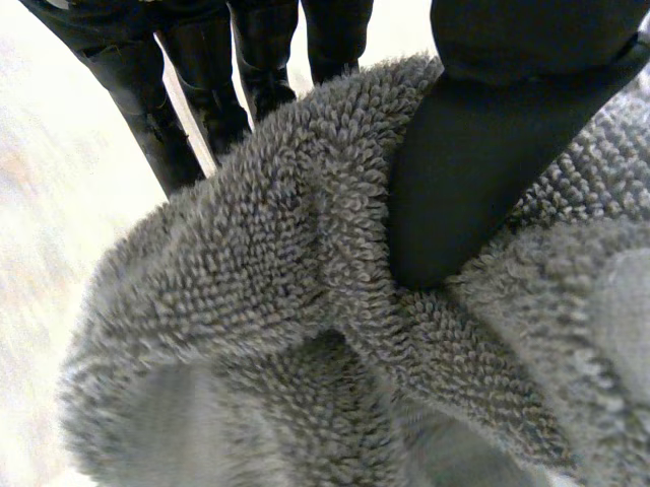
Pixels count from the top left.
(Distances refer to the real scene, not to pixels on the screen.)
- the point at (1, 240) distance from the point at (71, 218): 8.4 cm
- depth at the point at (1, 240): 51.4 cm
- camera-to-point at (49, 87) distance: 53.9 cm
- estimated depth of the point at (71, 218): 55.0 cm
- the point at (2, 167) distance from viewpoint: 51.5 cm
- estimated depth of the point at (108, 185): 57.1 cm
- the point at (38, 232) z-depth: 53.2 cm
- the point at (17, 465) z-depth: 52.3 cm
